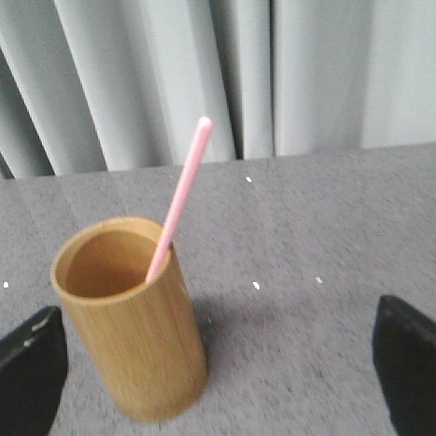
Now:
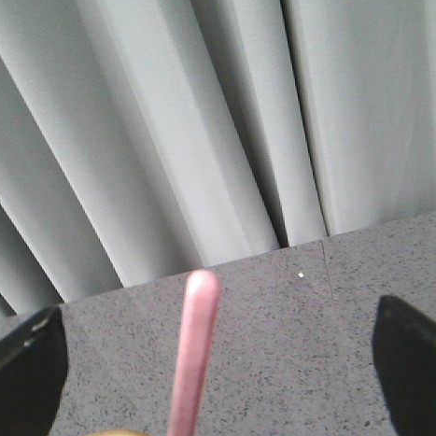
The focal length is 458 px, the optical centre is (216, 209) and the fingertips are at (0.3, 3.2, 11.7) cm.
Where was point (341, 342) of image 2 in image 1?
[266, 222]
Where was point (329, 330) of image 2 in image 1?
[260, 214]
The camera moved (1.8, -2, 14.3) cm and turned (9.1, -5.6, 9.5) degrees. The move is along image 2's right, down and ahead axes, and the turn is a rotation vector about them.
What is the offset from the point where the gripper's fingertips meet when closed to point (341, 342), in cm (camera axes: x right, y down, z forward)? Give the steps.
Same point in image 1: (266, 222)
Lens distortion: small
Without the rotation = (266, 222) rotated by (-9.1, 5.6, -9.5) degrees = (321, 284)
Parallax in y = 284 - 342 = -58 px
Pixels from centre = 284 - 209 = 75 px
Depth = (focal length * move down - pixels from centre * move ahead) / parallax = (458 * (-2) - 75 * 14.3) / (-58) = (-916 - 1072.5) / (-58) = -1988.5 / (-58) = 34.3 cm
Right of the camera = (x - centre x) * depth / focal length = (341 - 216) * 34.3 / 458 = 9.4 cm
Down from the camera = (y - centre y) * depth / focal length = (342 - 209) * 34.3 / 458 = 10.0 cm
Offset = (right, down, depth) - fingertips = (9.4, 10.0, 34.3) - (0.3, 3.2, 11.7) = (9.1, 6.8, 22.6) cm
Between the fingers? no
